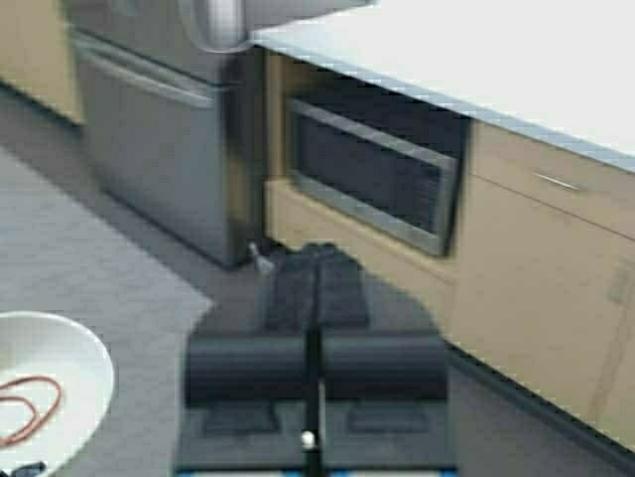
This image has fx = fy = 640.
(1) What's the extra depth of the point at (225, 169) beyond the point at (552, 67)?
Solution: Along the optical axis, the point at (225, 169) is offset behind the point at (552, 67) by 0.28 meters.
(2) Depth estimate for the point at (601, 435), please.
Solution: The point at (601, 435) lies at roughly 1.38 meters from the camera.
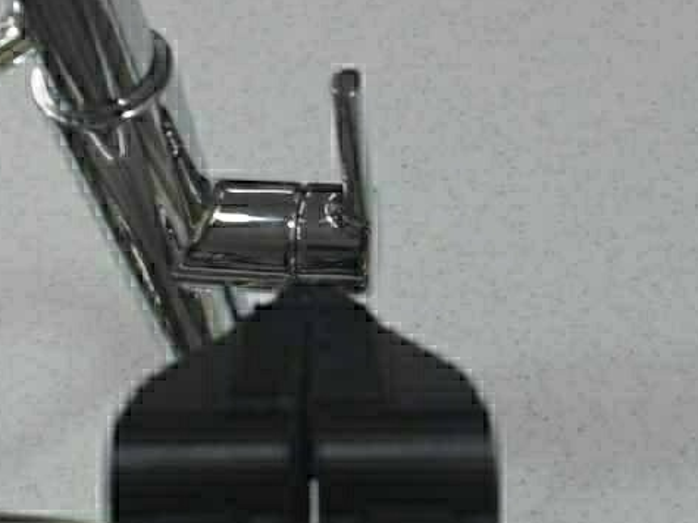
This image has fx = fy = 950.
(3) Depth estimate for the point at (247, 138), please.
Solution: The point at (247, 138) lies at roughly 0.31 meters from the camera.
